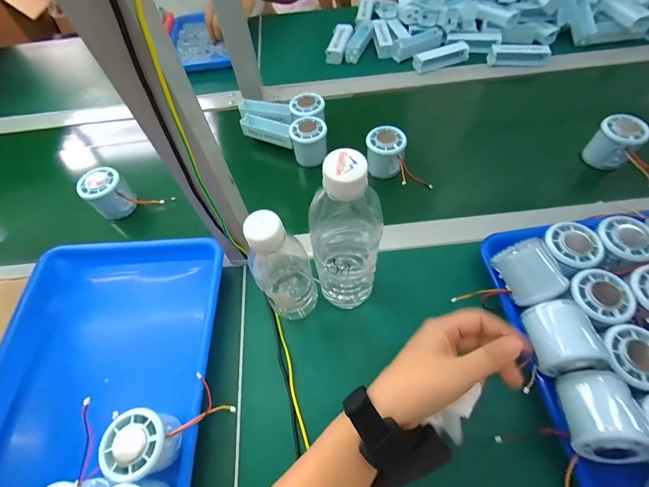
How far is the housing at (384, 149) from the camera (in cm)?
50.0
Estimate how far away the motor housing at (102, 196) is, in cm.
49.5
